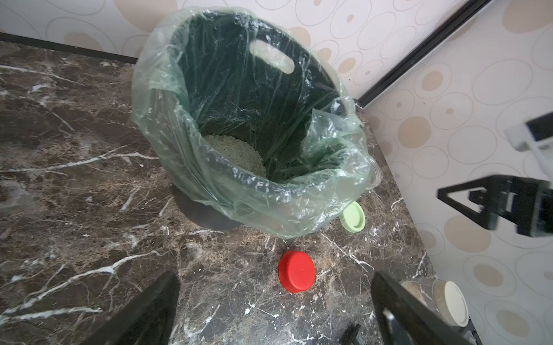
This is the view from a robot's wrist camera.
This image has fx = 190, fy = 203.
Operator: Grasp planning: width of the red lid? Measure in centimetres.
Robot: 7.2
Operator: The green bag — depth? Measure in centimetres.
Robot: 27.1
Operator: Looking at the picture, what's the actual width of the green bag? Measure in centimetres.
Robot: 22.5
Operator: Please compute the straight-line distance between the red lid at pixel (296,266) and the green bag at pixel (216,82). Measure in centimetres.
Robot: 32.8
